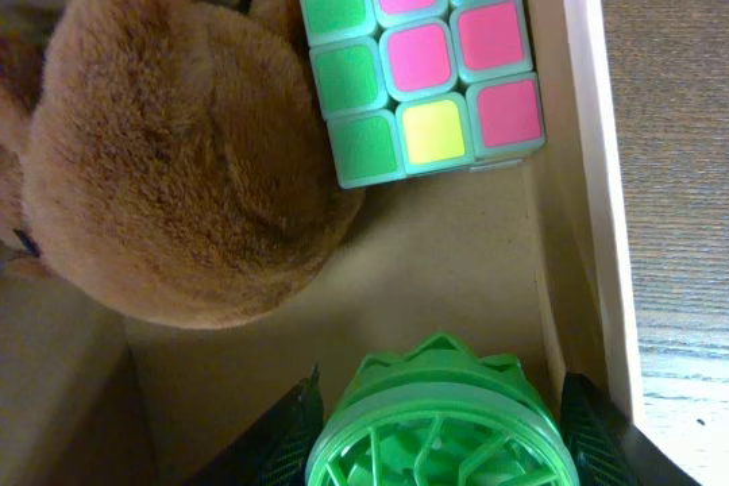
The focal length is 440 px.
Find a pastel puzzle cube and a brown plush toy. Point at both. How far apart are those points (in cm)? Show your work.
Pastel puzzle cube: pixel (344, 61), depth ≈ 11.5 cm
Brown plush toy: pixel (189, 211), depth ≈ 9.8 cm
Difference in the image plane ≈ 5.2 cm
Depth difference = 11.5 - 9.8 = 1.7 cm
Total distance = √(difference in the image plane² + depth difference²) = √(5.2² + 1.7²) = 5.5 cm
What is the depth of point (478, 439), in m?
0.08
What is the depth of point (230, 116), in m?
0.10
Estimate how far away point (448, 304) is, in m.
0.18
